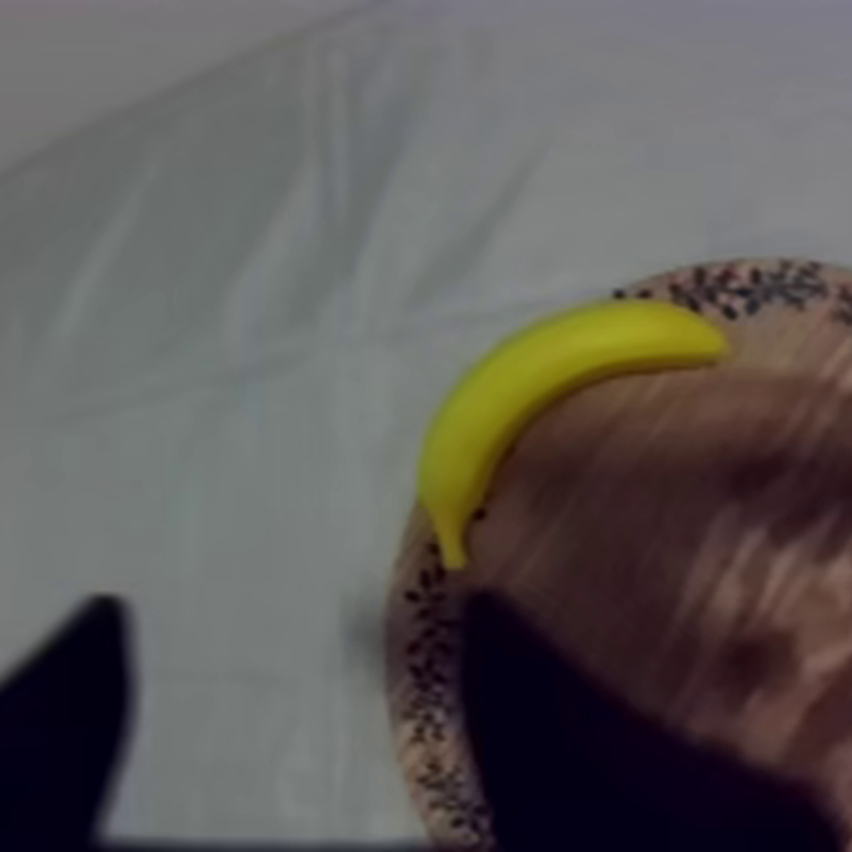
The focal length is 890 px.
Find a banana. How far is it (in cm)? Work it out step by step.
Pixel: (540, 386)
Opposite edges: (420, 504), (666, 304)
Size in pixels = sqrt((666 - 420)^2 + (504 - 304)^2) = 317 px
True size: about 13.2 cm
Distance from the camera = focal length * true size / size in pixels = 890 * 13.2 / 317 = 37.1 cm
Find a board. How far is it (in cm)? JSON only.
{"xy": [767, 547], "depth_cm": 31.7}
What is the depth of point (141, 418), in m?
0.502
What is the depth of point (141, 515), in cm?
48.9
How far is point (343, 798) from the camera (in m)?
0.390
